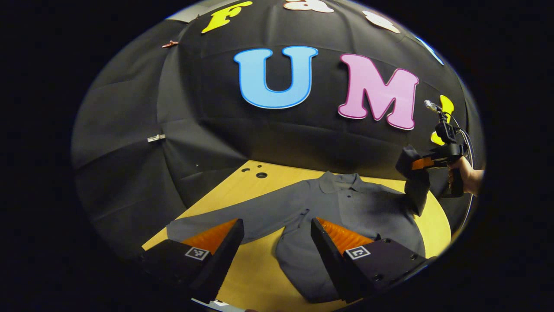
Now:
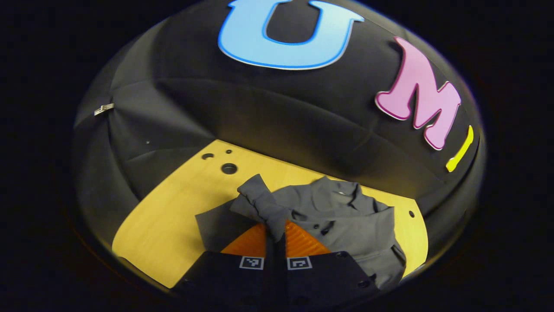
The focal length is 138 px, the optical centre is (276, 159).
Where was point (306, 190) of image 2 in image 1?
[315, 181]
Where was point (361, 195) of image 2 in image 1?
[360, 181]
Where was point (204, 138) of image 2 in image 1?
[240, 160]
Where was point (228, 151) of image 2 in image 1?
[259, 166]
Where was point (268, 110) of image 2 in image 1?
[280, 134]
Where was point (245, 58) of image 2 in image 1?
[259, 105]
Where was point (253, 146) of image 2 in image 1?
[276, 159]
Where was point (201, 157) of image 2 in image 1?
[241, 170]
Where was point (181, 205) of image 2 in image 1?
[233, 196]
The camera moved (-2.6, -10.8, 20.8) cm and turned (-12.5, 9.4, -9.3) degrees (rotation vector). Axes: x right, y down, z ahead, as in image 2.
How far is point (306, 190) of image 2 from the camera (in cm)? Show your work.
Match in image 1: (315, 181)
Lens distortion: too large to triangulate
Depth by eye ≈ 40.2 cm
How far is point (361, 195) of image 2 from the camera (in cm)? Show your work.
Match in image 1: (360, 181)
Lens distortion: too large to triangulate
Depth by eye ≈ 41.7 cm
